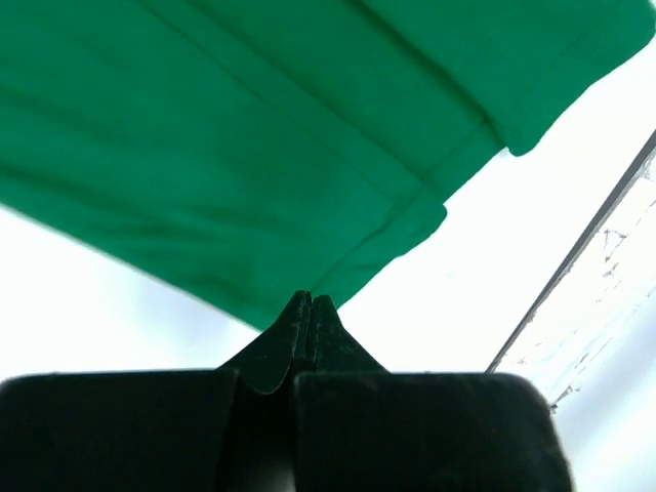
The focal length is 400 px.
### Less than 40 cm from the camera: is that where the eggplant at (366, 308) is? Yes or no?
No eggplant in view, so I can't say.

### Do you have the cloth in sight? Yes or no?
Yes.

